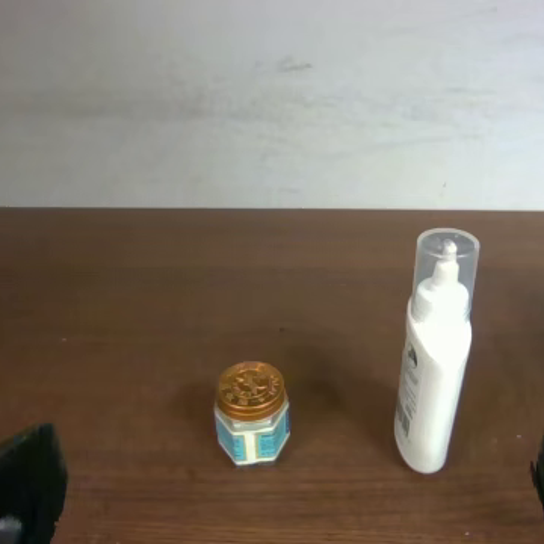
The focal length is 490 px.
What's the range from the camera to the gold lid, in millimetres?
Answer:
The depth is 273 millimeters.
gripper aperture needed for the gold lid, in millimetres?
Answer:
About 38 millimeters across.
